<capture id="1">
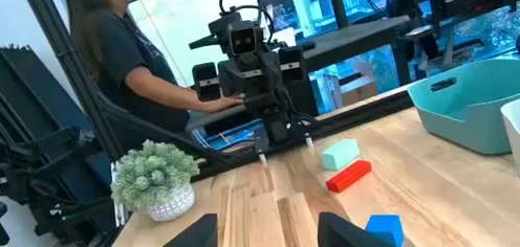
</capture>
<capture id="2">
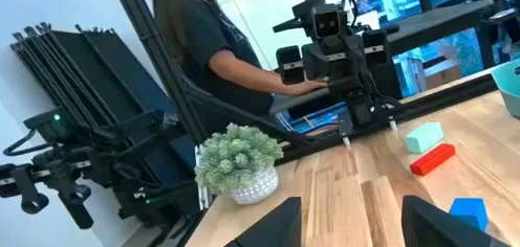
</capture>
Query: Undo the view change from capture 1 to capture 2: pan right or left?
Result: right
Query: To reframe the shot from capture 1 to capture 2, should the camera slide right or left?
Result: left
